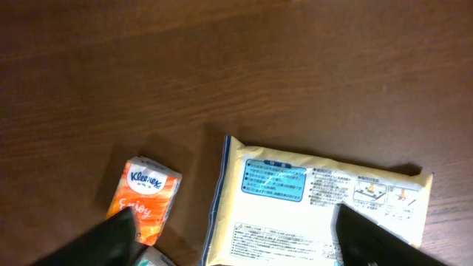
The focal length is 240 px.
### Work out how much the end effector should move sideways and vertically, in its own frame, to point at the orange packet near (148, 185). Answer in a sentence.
Move the gripper 8.3 centimetres to the left and 7.2 centimetres down.

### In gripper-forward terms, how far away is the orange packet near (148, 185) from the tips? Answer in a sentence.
The forward distance from the fingertips along the approach axis to the orange packet near (148, 185) is 11.2 centimetres.

